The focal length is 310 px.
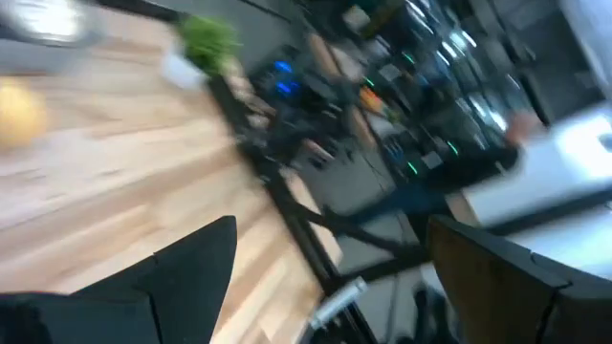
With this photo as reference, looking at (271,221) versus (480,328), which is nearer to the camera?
(480,328)

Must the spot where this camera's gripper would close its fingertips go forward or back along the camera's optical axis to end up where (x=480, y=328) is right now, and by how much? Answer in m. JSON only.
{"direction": "back", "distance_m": 0.029}

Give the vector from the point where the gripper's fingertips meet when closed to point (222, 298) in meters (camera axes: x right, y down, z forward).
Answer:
(-0.036, 0.018, -0.017)

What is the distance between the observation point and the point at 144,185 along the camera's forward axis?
0.480 meters

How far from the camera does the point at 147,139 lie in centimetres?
52.2

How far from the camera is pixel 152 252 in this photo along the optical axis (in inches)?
17.44

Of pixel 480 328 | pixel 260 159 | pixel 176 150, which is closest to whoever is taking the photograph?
pixel 480 328

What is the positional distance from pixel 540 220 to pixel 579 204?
64 millimetres

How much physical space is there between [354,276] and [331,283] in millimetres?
72

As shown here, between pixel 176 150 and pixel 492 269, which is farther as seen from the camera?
pixel 176 150

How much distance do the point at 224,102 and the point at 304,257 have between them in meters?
0.430

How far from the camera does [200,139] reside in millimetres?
636

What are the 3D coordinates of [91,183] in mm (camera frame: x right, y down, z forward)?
(-290, 11, 410)

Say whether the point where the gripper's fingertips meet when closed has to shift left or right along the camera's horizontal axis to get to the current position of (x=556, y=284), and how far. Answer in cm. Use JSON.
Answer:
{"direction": "right", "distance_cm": 3.8}

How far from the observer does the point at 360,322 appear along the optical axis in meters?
0.805

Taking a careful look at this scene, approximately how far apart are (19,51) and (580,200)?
33.72 inches

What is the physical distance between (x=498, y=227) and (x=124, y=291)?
2.175 ft

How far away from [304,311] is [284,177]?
317mm

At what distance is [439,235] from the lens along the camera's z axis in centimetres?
9.9

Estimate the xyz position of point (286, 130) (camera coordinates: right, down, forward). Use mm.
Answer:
(-39, -79, 546)

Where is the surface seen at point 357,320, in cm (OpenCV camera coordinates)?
(12.8, 38.0, 80.6)

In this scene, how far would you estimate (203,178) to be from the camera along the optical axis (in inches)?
23.48

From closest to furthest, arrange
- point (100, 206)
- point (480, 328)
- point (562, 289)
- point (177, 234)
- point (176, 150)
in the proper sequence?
point (562, 289)
point (480, 328)
point (100, 206)
point (177, 234)
point (176, 150)

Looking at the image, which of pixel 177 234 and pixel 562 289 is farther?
pixel 177 234

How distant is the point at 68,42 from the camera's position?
38.8 cm

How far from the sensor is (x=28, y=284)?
31.5 centimetres

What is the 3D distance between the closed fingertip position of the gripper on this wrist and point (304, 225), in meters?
0.676
